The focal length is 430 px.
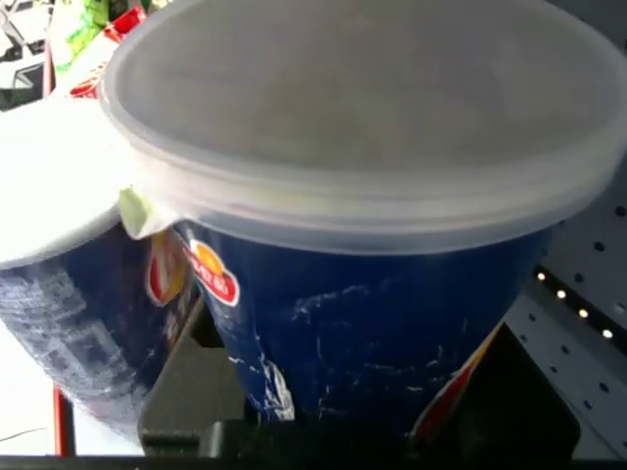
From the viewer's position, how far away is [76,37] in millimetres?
579

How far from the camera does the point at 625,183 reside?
19.8 centimetres

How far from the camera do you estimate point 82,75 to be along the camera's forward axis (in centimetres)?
42.5

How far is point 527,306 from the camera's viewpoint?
0.282 meters
